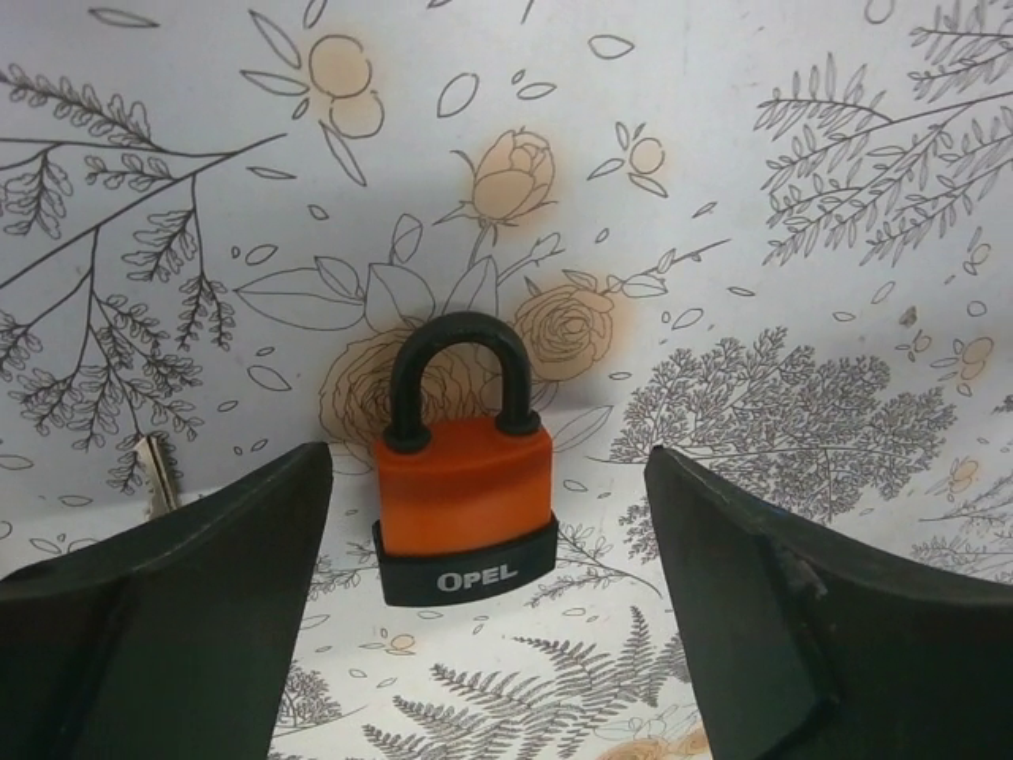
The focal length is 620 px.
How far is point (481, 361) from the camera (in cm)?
14.8
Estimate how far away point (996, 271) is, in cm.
17.5
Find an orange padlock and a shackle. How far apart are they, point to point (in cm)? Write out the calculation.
Orange padlock: at (466, 526), depth ~ 14.5 cm
Shackle: at (405, 436), depth ~ 14.0 cm
Gap in the image plane ~ 2.5 cm
Depth gap = 14.5 - 14.0 = 0.5 cm
Straight-line distance = sqrt(gap in the image plane**2 + depth gap**2) = sqrt(2.5**2 + 0.5**2) = 2.5 cm
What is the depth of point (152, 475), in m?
0.140
